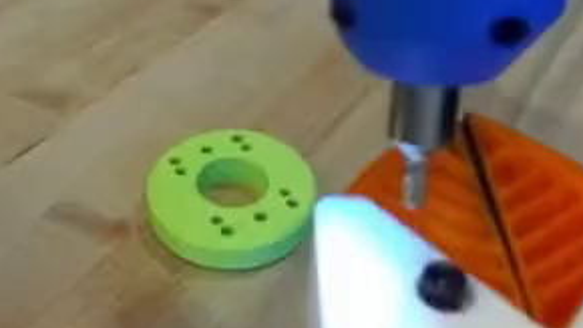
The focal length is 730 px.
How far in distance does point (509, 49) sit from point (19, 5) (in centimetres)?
49.9

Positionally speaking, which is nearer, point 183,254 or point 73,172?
point 183,254

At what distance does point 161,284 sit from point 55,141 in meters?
0.126

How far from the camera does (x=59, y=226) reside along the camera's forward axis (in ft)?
1.240

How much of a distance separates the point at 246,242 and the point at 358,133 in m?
0.126

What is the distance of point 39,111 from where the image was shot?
0.446 metres

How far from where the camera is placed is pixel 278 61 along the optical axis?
50.1cm

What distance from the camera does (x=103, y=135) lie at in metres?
0.432

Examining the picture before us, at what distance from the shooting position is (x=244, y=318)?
344 mm

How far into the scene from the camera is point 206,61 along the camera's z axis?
0.495 metres

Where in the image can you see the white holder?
[376, 326]

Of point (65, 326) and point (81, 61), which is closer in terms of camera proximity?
point (65, 326)

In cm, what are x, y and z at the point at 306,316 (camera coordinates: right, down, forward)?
(0.7, 7.1, 34.7)

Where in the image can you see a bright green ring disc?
(228, 196)

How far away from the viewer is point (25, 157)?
1.360 ft

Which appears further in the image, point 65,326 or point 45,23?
point 45,23

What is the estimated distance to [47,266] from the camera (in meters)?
0.359

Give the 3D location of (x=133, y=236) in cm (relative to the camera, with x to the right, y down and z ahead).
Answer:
(-8.1, 3.7, 37.7)

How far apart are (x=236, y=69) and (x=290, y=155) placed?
114mm
